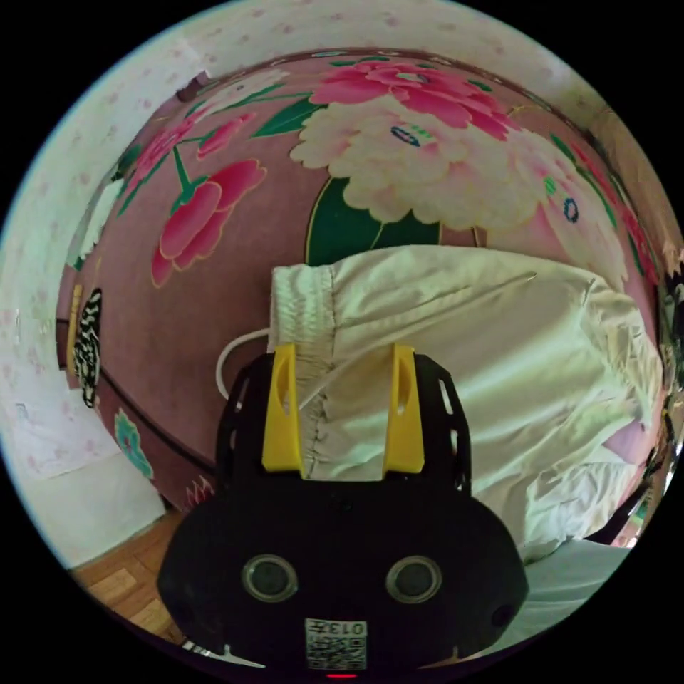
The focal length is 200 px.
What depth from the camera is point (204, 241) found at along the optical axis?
0.751 feet

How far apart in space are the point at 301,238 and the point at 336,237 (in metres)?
0.041

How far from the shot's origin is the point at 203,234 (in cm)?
23.0

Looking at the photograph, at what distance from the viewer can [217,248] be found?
224 millimetres

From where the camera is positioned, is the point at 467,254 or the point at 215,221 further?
the point at 215,221

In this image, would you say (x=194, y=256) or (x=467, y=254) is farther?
(x=194, y=256)

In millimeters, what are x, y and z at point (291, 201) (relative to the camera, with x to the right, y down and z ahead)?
(-70, -189, 215)

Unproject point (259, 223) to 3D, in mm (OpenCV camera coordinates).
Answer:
(-111, -161, 218)

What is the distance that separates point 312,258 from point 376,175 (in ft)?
0.485

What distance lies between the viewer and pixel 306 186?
8.43 inches

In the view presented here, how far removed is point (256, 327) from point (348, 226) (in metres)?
0.151

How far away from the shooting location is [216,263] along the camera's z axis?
8.74 inches

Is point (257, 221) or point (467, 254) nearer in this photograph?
point (467, 254)

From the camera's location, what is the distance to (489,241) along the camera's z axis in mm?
184

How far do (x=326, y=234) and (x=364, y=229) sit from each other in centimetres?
4.3

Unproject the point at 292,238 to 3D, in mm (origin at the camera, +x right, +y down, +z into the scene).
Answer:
(-61, -128, 210)

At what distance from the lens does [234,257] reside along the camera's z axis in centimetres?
21.9

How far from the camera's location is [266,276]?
211 mm

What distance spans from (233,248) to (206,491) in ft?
1.166

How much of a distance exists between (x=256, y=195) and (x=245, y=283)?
0.142 m

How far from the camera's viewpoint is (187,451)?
21.8 centimetres
